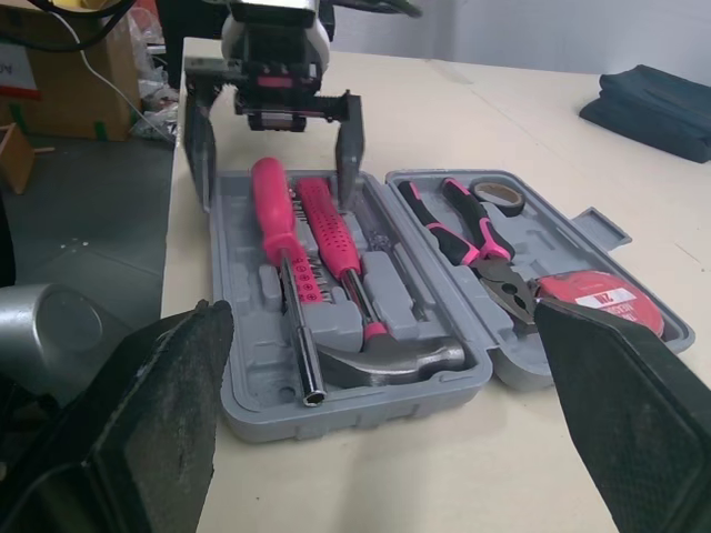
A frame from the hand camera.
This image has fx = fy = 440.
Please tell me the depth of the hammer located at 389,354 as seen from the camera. about 20.6 cm
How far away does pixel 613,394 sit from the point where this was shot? about 7.1 cm
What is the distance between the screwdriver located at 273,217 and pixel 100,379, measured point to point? about 19.5 cm
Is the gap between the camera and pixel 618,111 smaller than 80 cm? yes
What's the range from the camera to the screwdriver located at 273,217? about 25.1 cm
